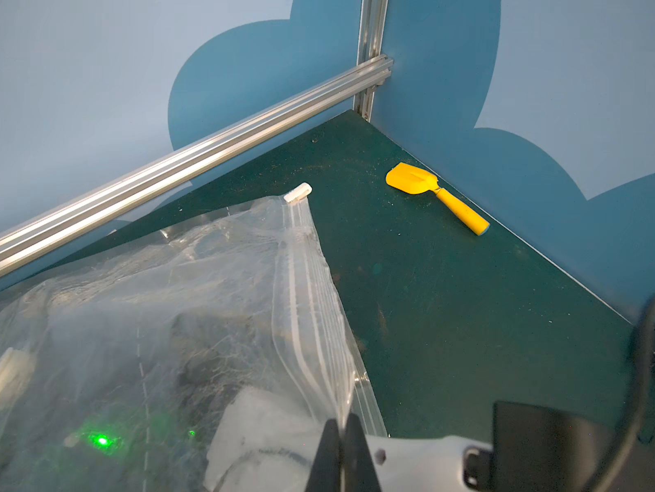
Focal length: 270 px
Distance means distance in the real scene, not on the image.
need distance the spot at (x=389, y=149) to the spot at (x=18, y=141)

About 52.7 centimeters.

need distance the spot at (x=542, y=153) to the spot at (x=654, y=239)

About 17.8 centimeters.

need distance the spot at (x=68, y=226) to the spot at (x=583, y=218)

About 72.8 centimeters.

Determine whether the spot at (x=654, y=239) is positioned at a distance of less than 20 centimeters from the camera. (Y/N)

N.

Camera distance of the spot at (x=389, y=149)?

About 53.7 centimeters.

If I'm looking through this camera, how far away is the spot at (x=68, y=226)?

About 37.3 centimeters.

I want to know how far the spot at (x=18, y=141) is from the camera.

About 34.4 centimeters.

